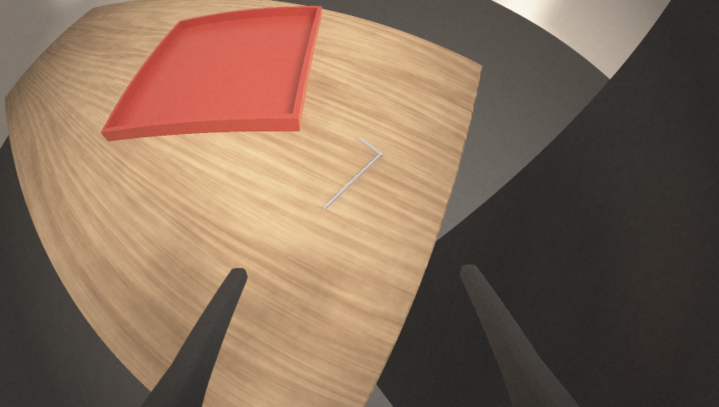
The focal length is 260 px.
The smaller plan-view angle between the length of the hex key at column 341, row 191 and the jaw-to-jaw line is 48 degrees.
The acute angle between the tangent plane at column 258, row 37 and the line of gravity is 90 degrees.
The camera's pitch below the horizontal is 65 degrees.
